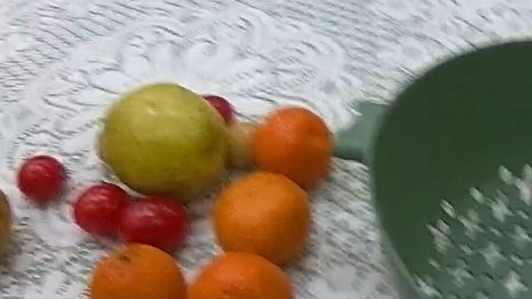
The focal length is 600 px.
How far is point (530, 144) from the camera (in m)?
0.300
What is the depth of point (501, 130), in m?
0.294
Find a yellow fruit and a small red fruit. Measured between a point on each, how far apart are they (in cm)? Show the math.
Yellow fruit: pixel (162, 139), depth ≈ 29.2 cm
Small red fruit: pixel (100, 207), depth ≈ 30.0 cm
Difference in the image plane ≈ 5.0 cm
Depth difference = 30.0 − 29.2 = 0.8 cm
Distance = √(difference in the image plane² + depth difference²) = √(5.0² + 0.8²) = 5.1 cm
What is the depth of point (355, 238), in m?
0.302
